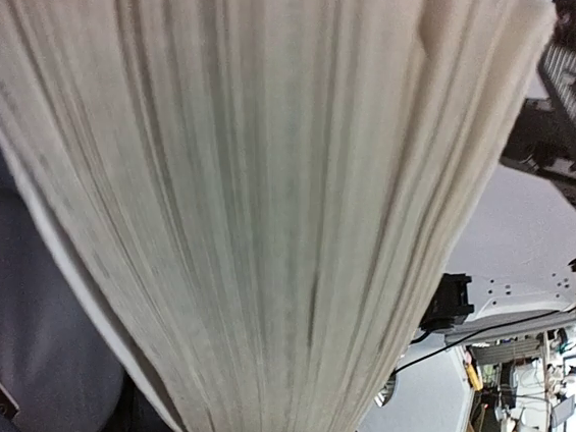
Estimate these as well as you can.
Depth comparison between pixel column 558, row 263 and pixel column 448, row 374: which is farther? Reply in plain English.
In terms of distance to the camera, between pixel column 558, row 263 and pixel column 448, row 374 the larger belongs to pixel column 448, row 374.
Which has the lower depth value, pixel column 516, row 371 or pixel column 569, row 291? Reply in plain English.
In the comparison between pixel column 516, row 371 and pixel column 569, row 291, the closer to the camera is pixel column 569, row 291.
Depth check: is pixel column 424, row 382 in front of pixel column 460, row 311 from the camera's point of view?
no
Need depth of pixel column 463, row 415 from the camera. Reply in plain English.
The camera's distance to pixel column 463, row 415 comes out to 75.8 cm.
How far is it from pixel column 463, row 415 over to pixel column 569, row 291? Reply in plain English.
Between pixel column 463, row 415 and pixel column 569, row 291, the distance is 56.0 cm.
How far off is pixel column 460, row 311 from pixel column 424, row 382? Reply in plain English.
The Euclidean distance from pixel column 424, row 382 to pixel column 460, row 311 measures 27.6 cm.
